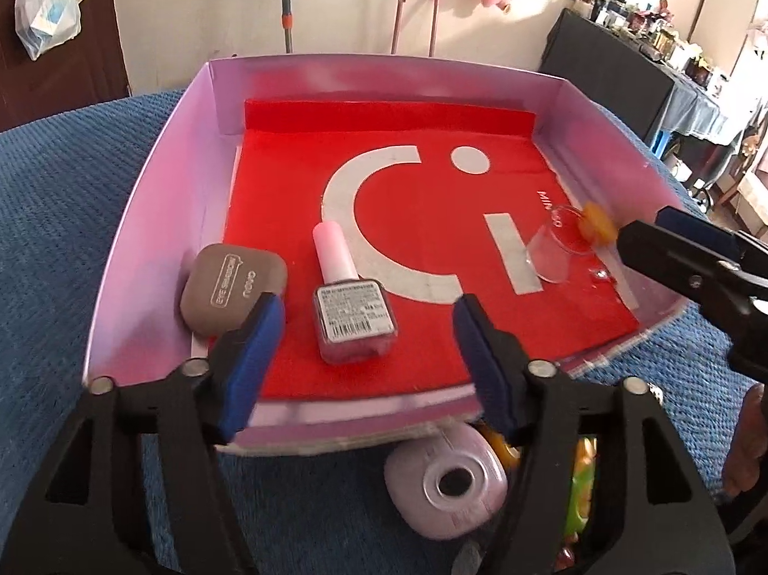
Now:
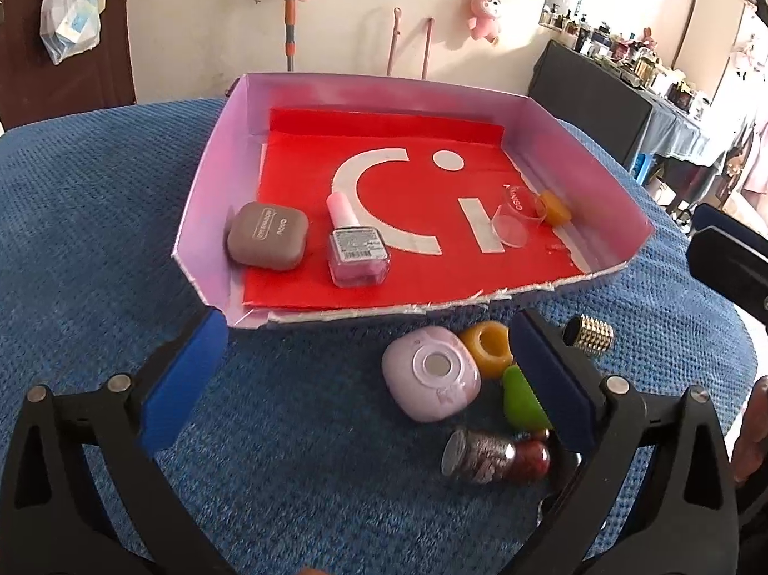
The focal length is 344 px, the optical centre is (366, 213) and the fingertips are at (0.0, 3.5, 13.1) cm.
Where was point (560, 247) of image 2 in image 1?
[605, 277]
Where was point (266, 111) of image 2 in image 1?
[241, 105]
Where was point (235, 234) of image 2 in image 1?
[190, 295]
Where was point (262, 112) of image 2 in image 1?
[236, 106]
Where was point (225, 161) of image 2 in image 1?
[178, 181]
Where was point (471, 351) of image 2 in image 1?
[498, 452]
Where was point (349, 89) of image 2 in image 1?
[346, 72]
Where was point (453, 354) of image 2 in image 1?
[475, 465]
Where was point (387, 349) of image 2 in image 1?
[391, 456]
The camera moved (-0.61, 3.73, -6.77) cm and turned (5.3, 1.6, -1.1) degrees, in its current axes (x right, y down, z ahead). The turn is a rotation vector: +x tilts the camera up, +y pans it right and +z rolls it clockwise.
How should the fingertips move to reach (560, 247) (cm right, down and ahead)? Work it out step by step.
Match in image 1: (605, 277)
Lens distortion: too large to triangulate
Depth ≈ 26.7 cm
Right of the camera ≈ 17.2 cm
Down from the camera ≈ 3.0 cm
From the fingertips = (right, down, depth) - fingertips = (17.2, 3.0, 26.7) - (0.0, 3.5, 13.1) = (17.2, -0.5, 13.6) cm
Between the fingers? no
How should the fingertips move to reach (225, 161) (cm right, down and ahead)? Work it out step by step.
Match in image 1: (178, 181)
Lens distortion: too large to triangulate
Depth ≈ 22.2 cm
Right of the camera ≈ -9.7 cm
Down from the camera ≈ -3.6 cm
From the fingertips = (right, down, depth) - fingertips = (-9.7, -3.6, 22.2) - (0.0, 3.5, 13.1) = (-9.7, -7.1, 9.1) cm
Between the fingers? no
